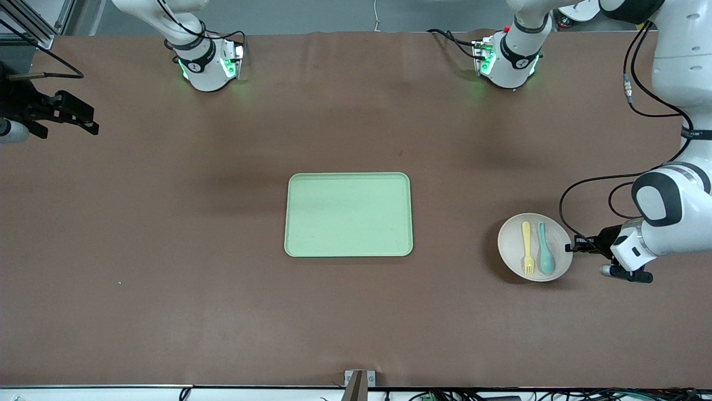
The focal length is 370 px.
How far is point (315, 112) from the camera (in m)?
1.269
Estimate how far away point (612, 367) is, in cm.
96.6
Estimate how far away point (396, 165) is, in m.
1.188
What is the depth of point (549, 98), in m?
1.271
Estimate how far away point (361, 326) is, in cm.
101.6
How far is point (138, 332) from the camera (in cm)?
102.3
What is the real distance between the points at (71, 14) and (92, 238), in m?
2.290
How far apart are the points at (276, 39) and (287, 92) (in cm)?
24.2
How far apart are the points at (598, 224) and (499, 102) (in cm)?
49.6
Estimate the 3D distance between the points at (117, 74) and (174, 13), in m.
0.451
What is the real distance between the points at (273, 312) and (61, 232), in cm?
71.2
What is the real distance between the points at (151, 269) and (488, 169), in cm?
108.1
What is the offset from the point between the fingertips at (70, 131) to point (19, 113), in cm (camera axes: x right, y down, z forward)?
2.2, -0.2, -12.4
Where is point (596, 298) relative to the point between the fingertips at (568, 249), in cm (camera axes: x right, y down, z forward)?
9.6, 14.0, 3.1
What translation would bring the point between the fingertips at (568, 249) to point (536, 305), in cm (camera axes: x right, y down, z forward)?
-7.4, 16.0, 2.9
